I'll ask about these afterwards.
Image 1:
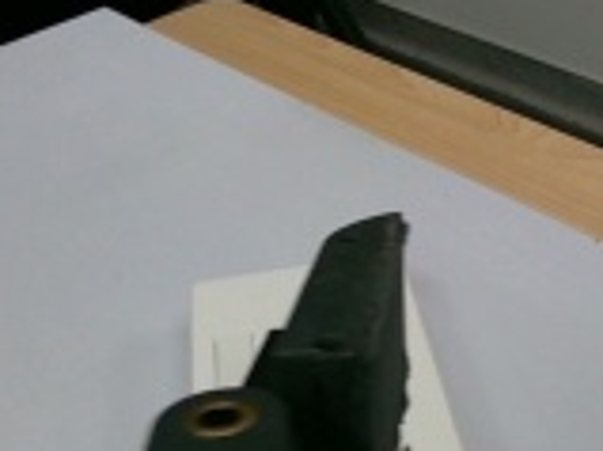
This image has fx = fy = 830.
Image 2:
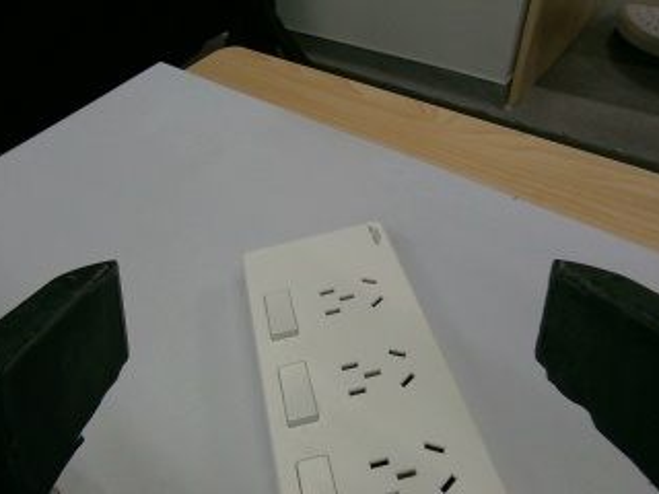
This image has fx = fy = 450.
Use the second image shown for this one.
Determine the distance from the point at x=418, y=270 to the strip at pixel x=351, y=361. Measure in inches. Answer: 3.3
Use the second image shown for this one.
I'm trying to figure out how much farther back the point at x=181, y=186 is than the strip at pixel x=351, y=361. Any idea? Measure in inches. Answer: 5.4
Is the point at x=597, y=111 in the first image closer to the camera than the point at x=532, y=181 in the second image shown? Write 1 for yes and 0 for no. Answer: 0
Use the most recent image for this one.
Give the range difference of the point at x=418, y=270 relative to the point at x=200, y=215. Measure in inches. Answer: -2.0
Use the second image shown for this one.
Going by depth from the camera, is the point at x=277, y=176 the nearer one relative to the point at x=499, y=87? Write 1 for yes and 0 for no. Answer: 1
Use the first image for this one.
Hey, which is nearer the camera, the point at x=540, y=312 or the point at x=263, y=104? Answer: point at x=540, y=312
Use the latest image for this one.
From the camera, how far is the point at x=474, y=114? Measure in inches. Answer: 55.7
